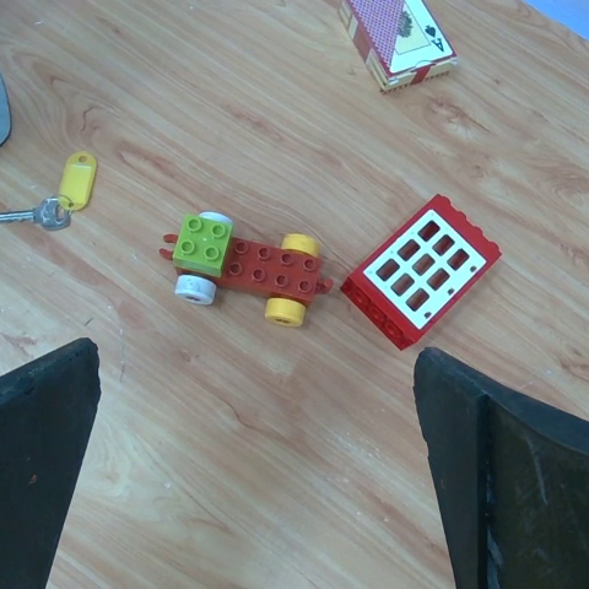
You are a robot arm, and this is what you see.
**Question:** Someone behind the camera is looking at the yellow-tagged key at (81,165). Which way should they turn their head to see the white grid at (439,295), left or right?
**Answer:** Right

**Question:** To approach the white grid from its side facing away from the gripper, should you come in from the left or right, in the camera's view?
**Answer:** Right

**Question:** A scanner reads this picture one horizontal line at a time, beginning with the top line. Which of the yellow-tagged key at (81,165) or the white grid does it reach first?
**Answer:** The yellow-tagged key

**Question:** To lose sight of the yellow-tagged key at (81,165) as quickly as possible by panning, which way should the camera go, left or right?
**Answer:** Right

